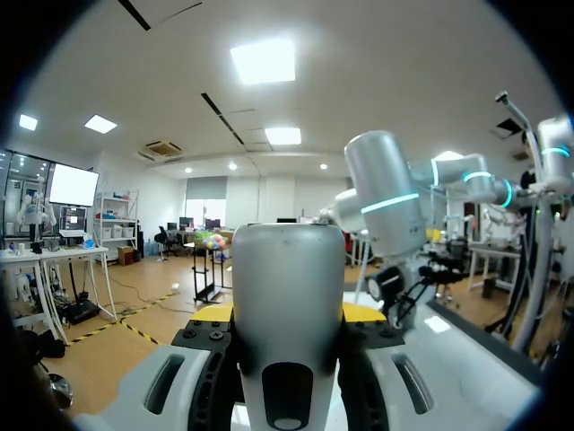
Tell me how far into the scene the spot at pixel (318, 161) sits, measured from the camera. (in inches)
171.4 in
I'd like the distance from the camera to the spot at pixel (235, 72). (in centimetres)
152.0 cm
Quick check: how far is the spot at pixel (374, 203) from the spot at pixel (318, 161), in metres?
4.378 m
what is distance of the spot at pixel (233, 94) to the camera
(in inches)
76.5 in
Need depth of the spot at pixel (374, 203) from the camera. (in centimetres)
25.1 cm
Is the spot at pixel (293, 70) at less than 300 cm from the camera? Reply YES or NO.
YES
